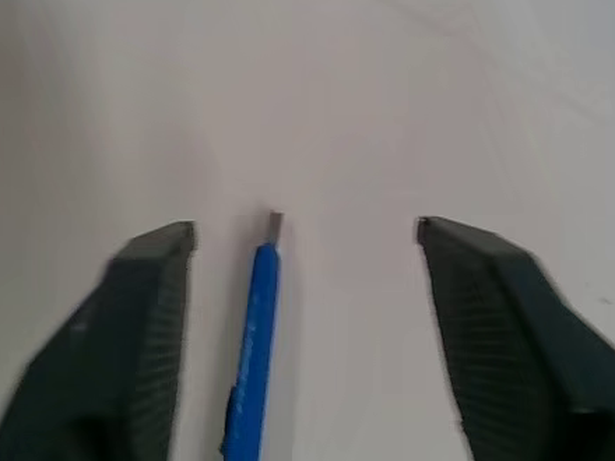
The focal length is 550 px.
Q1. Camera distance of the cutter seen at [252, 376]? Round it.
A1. About 0.17 m.

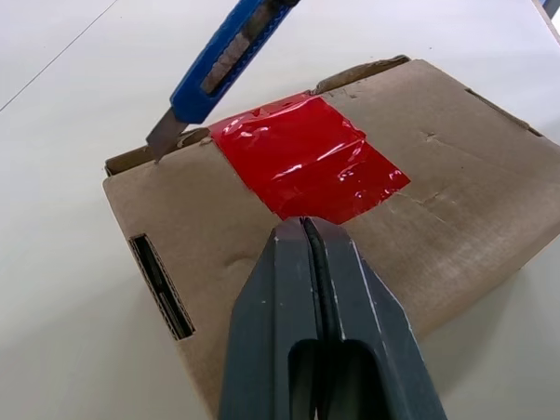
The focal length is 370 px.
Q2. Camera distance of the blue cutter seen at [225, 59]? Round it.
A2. About 0.11 m.

